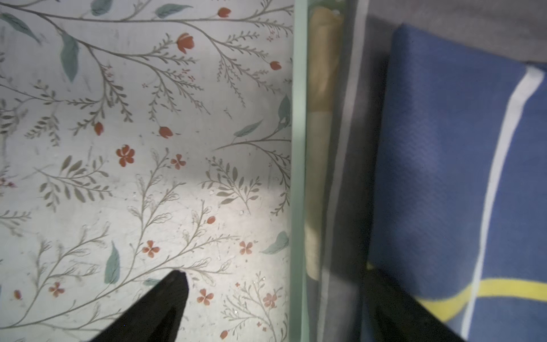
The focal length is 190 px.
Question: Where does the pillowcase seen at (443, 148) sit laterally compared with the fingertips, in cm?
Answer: 6.7 right

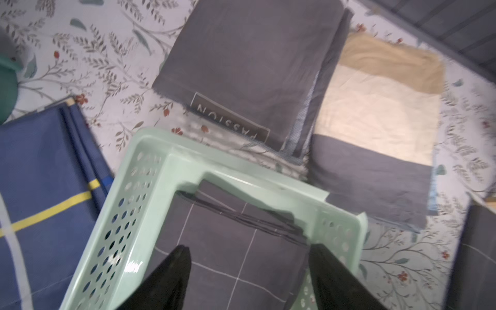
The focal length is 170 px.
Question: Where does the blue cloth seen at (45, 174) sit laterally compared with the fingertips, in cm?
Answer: 23.9 left

